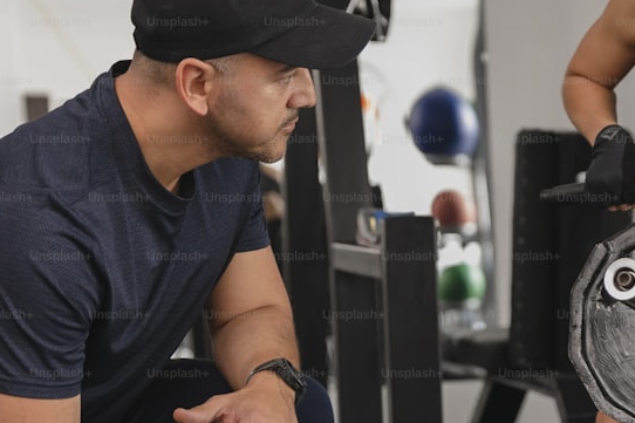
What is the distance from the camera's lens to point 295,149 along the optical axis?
3702 mm

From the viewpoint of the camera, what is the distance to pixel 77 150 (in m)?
1.83

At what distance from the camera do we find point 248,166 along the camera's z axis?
2123 mm

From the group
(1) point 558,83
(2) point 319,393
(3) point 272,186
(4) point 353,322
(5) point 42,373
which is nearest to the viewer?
(5) point 42,373

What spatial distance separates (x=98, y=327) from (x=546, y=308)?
5.84 feet

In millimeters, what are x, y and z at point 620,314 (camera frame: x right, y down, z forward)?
(458, 156, 1864)

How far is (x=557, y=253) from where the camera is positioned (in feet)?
11.0

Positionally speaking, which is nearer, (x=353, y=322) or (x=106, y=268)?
(x=106, y=268)

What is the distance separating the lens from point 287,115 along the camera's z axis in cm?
191

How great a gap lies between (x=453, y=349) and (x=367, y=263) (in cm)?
96

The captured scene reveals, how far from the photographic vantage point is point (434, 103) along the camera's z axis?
22.0 feet

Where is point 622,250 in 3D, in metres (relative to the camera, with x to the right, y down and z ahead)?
(0.45, 0.06, 1.82)

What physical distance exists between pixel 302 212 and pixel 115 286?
187 centimetres

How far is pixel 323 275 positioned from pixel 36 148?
6.58 ft

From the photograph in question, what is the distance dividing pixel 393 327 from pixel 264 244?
696mm

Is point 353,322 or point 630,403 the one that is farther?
point 353,322

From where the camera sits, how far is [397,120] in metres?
9.31

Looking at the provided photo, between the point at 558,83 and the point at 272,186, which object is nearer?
the point at 558,83

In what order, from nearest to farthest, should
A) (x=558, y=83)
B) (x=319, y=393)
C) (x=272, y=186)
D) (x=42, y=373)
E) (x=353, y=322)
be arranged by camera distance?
1. (x=42, y=373)
2. (x=319, y=393)
3. (x=353, y=322)
4. (x=558, y=83)
5. (x=272, y=186)

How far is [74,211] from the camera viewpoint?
1765 millimetres

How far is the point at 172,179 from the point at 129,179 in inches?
4.3

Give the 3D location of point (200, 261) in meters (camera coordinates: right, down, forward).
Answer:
(-0.19, 0.08, 2.03)

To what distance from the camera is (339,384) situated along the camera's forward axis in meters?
3.30
